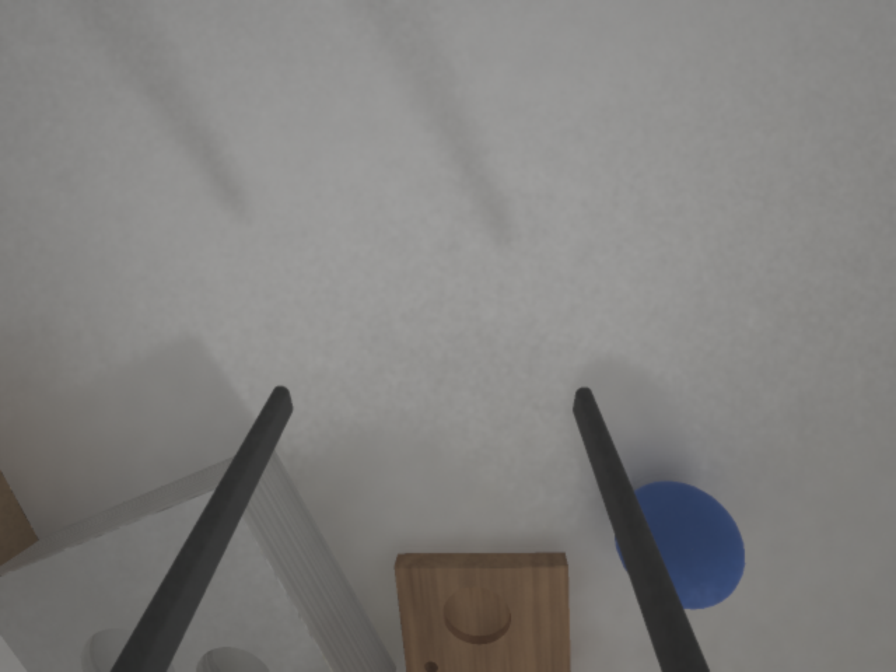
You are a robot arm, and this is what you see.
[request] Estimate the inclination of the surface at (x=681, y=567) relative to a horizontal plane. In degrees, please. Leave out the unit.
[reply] 23
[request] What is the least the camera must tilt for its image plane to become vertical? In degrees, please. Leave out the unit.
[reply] 77
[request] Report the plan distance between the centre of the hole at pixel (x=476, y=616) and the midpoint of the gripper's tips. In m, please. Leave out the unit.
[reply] 0.105
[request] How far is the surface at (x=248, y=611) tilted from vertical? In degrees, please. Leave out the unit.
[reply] 90
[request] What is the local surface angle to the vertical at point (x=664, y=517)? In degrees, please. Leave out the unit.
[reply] 27
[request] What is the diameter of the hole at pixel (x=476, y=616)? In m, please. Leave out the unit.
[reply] 0.028
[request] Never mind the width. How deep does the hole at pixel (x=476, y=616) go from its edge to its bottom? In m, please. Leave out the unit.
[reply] 0.004
